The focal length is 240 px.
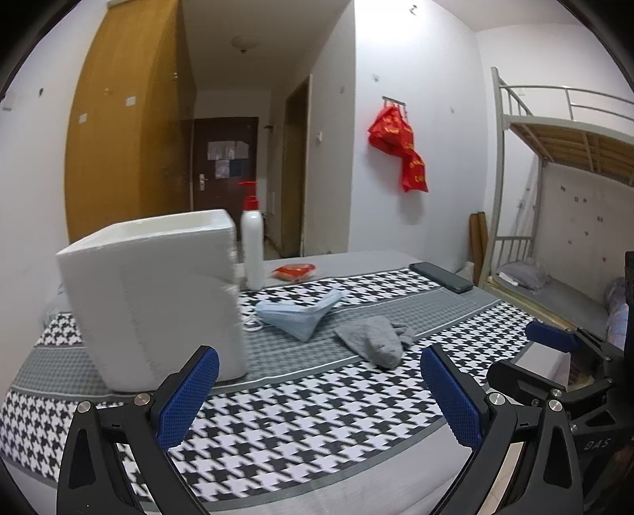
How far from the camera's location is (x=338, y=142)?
148.2 cm

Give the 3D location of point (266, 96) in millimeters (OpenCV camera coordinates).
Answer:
(-849, -2900, 3106)

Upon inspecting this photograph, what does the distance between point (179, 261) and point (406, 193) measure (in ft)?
5.551

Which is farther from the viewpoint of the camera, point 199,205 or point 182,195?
point 199,205

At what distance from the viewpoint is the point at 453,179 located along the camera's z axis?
1.723 metres

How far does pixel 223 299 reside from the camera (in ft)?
0.656

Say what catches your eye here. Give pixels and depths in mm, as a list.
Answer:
- houndstooth-covered table (301, 428): 185 mm

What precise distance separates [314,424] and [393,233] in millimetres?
1622

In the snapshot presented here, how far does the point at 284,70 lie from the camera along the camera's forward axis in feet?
7.778

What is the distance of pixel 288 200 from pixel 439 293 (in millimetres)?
2614

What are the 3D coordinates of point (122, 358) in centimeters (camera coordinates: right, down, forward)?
(-19.1, 8.0, 16.9)

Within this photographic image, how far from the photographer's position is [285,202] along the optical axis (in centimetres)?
282.1

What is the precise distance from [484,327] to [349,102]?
1526mm

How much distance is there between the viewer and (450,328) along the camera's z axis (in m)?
0.338

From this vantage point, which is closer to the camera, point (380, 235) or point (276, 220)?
point (380, 235)

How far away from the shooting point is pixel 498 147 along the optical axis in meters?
0.975

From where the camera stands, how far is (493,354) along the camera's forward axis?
26.9 cm

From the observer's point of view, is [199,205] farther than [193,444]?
Yes
